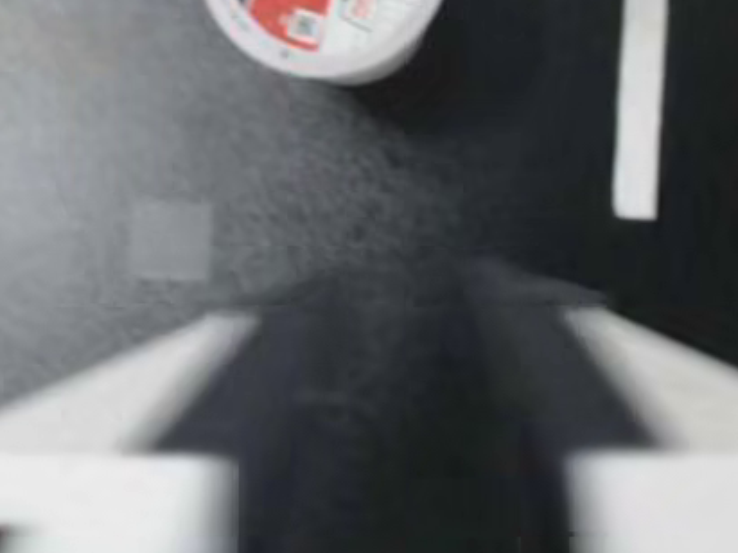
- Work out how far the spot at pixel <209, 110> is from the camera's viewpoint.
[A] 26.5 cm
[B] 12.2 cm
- A
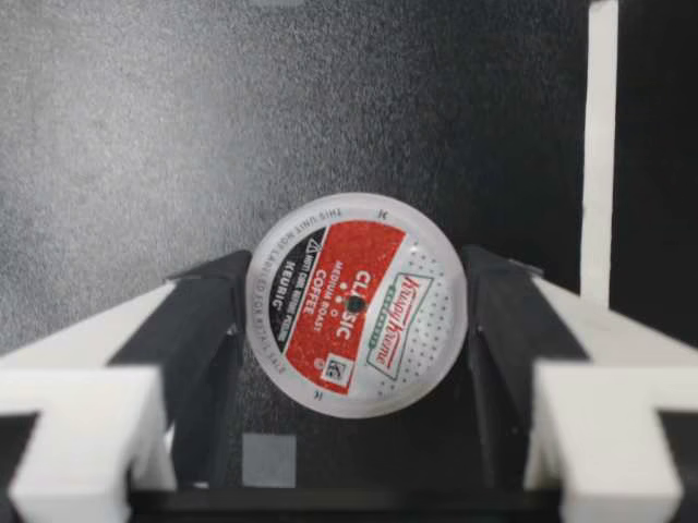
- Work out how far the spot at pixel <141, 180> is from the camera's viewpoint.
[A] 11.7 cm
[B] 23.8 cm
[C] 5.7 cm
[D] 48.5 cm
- B
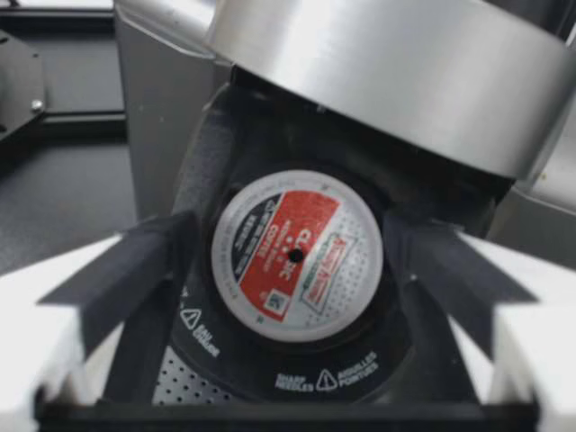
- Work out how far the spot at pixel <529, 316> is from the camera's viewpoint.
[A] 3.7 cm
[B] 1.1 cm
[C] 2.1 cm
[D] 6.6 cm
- D
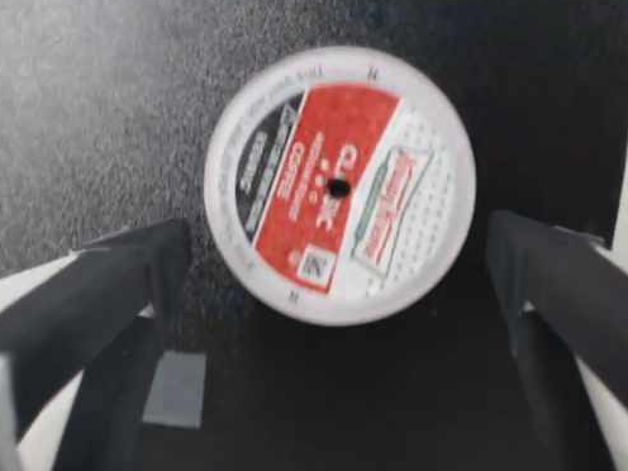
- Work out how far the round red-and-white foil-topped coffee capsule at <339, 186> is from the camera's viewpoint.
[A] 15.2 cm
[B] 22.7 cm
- A
